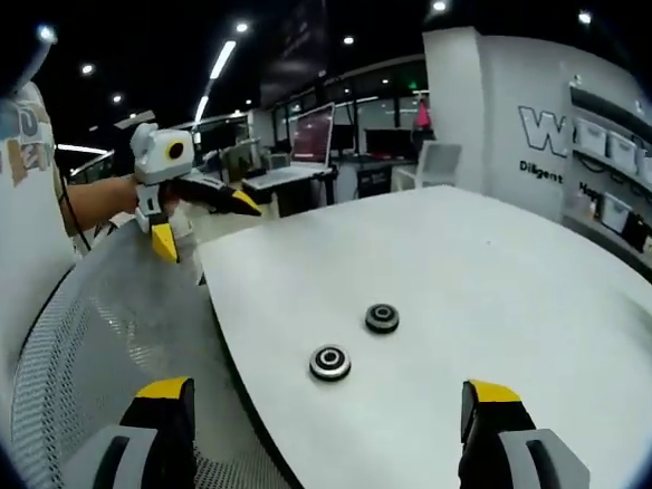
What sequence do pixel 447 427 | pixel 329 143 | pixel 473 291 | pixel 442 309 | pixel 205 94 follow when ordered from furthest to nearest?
pixel 205 94 → pixel 329 143 → pixel 473 291 → pixel 442 309 → pixel 447 427

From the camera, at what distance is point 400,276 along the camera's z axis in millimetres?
417

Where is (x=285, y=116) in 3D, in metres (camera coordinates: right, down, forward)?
(-0.910, -2.889, 4.715)

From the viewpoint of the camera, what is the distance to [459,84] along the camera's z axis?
68.44 inches

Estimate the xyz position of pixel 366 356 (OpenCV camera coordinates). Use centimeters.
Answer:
(4.8, 13.1, 25.2)

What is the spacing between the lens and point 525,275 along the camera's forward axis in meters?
0.400

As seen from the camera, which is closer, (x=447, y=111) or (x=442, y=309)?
(x=442, y=309)

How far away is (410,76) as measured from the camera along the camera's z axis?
2756 millimetres

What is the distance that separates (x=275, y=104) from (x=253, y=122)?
24.55 inches

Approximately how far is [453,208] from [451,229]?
13.08 inches

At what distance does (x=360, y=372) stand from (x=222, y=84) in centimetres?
464.9

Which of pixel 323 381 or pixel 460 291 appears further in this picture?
pixel 460 291

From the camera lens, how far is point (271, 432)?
0.163 meters

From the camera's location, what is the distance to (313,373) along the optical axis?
22.4 centimetres

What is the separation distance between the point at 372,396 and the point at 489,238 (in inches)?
25.13

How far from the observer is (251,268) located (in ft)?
1.512

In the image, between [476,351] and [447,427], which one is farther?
[476,351]

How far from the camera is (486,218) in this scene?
812 mm

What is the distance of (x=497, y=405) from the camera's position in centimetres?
5.9

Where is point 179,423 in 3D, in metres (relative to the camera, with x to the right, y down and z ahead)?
(-0.057, 0.066, 0.057)

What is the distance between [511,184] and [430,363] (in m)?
2.488

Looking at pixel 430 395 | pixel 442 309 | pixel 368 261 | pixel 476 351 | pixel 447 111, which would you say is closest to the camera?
pixel 430 395

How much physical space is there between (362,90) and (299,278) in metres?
4.329
